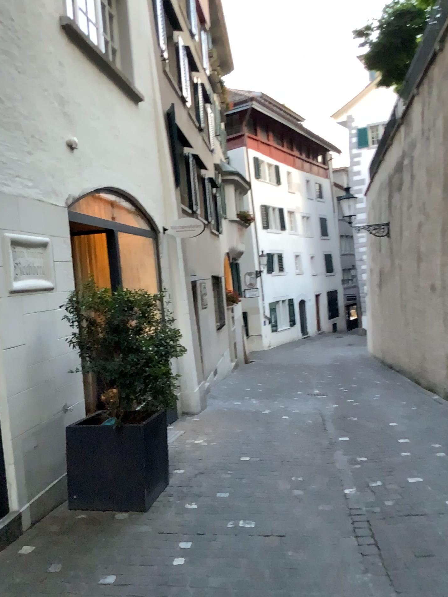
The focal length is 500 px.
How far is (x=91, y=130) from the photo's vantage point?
4860 mm

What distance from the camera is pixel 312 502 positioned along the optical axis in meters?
3.60

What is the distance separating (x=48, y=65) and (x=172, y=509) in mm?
3592

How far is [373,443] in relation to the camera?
488cm

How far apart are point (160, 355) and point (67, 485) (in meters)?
1.17

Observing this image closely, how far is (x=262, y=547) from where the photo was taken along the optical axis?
2.96 meters

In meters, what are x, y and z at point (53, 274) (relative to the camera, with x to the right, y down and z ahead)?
(-1.34, -0.19, 3.95)

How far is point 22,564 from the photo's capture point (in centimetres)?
286

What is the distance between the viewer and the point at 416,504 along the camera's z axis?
11.1 feet

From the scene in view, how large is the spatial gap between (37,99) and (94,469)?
2810 millimetres

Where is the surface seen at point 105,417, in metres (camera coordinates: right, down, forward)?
(-0.88, 0.89, 3.78)

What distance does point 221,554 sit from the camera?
9.46 feet

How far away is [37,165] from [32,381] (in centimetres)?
160

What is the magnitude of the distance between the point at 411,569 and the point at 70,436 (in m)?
2.42

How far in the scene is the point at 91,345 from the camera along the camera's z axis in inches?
146

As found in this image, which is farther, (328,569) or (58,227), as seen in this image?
(58,227)

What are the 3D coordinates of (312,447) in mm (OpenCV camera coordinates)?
(859, 1455, 4923)

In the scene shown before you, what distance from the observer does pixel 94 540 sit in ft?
10.3

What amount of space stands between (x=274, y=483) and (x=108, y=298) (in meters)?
1.97
